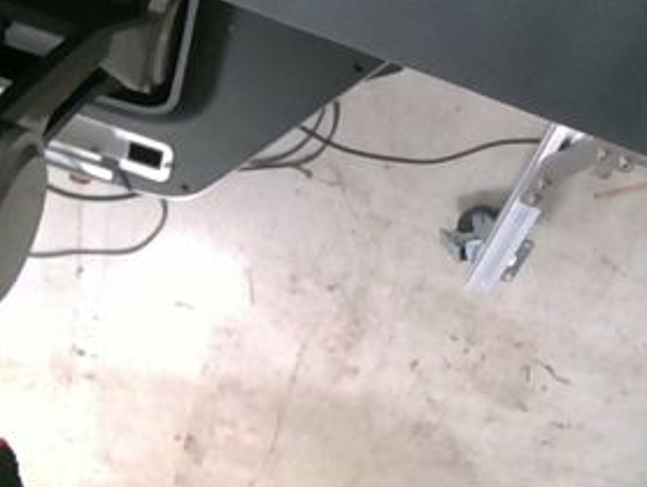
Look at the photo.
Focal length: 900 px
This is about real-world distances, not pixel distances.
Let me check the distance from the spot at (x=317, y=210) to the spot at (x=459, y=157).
about 0.26m
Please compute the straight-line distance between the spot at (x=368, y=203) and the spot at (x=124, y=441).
about 0.94m
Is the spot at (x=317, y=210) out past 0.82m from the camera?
yes
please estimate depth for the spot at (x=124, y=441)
about 2.03m
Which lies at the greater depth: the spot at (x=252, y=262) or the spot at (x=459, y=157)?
the spot at (x=252, y=262)
